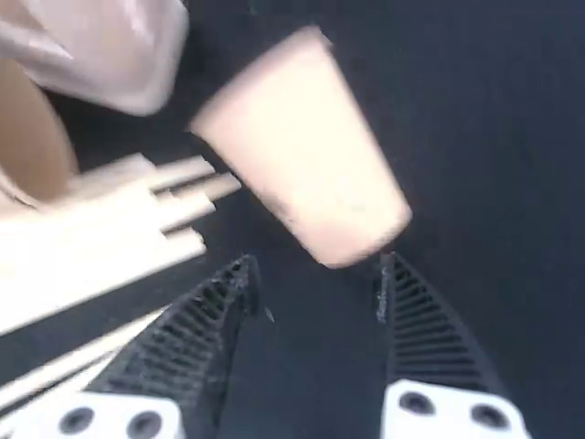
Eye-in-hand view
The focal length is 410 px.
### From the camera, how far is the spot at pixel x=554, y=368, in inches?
Approx. 9.8 in

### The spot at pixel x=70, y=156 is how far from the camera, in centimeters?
Approx. 21.9 cm

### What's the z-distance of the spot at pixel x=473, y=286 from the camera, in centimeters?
Approx. 24.5 cm

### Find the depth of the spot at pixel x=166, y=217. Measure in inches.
Approx. 8.8 in

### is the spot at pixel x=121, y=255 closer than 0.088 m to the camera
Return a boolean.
False

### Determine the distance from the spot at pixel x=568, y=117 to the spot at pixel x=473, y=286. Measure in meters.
Approx. 0.123 m

